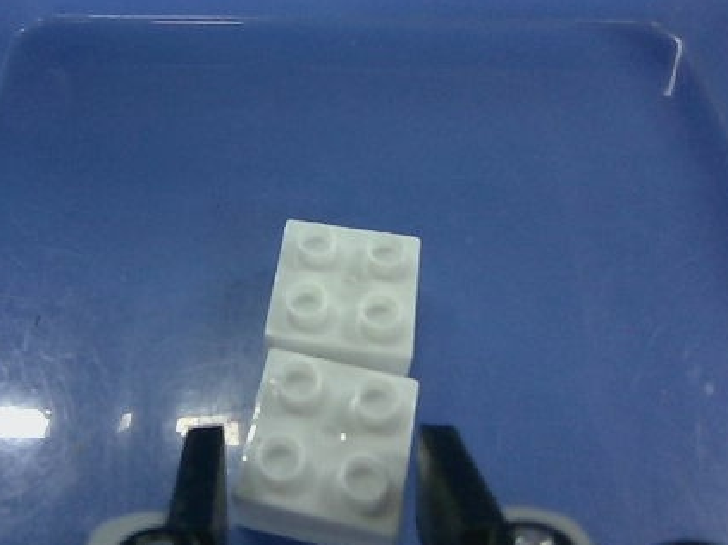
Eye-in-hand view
how wide would u say the block seen at [320, 478] is
I need it in inches.
Answer:
Around 1.3 inches
What's the spatial distance between the block seen at [320, 478] and the tray seen at [14, 289]? I need it in inches.
Answer:
Around 3.7 inches
I need to know which of the tray and the block seen at [320, 478] is farther from the camera.
Answer:
The tray
